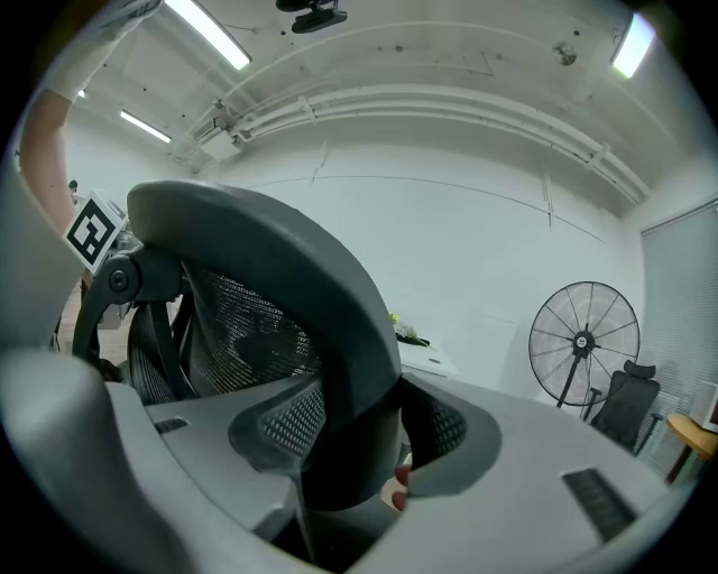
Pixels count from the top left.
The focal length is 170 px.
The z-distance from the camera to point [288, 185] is 76.2 inches.
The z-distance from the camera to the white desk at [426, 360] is 34.3 inches.
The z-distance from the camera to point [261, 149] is 91.3 inches.
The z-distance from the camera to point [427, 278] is 53.4 inches.
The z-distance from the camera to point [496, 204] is 49.2 inches.
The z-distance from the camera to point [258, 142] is 95.0 inches.
